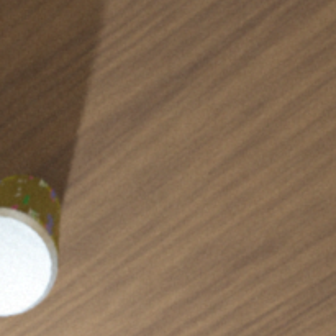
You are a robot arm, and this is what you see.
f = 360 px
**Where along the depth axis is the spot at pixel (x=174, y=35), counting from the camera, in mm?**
Somewhere near 311 mm.

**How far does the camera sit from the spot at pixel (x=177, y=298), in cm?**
Estimated at 34.7 cm.

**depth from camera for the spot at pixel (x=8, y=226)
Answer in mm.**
Around 178 mm.

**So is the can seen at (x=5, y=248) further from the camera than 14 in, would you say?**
No.

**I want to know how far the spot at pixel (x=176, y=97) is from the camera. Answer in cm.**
Somewhere near 31.9 cm.

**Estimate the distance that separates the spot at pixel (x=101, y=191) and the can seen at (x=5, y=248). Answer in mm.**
138 mm

